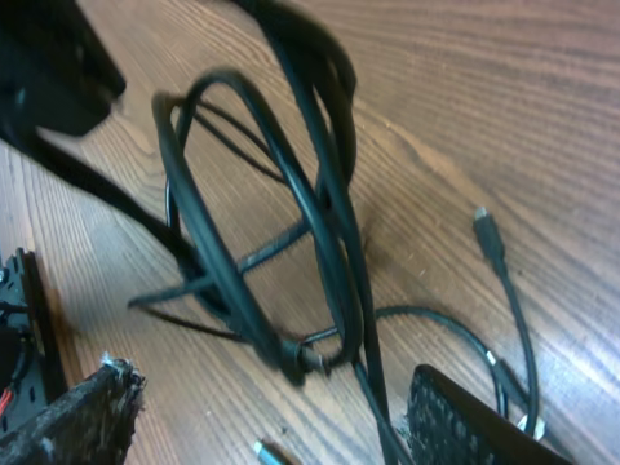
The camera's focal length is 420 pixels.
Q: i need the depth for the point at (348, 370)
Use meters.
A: I'd estimate 0.266 m.
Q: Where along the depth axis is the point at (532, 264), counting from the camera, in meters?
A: Its depth is about 0.240 m.
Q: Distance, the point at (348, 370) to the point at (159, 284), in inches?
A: I'd say 7.7 in.
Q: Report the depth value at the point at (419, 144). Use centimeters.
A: Depth: 30.1 cm.
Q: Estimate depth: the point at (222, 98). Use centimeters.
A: The camera is 42.6 cm from the point at (222, 98).
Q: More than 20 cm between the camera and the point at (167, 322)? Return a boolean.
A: true
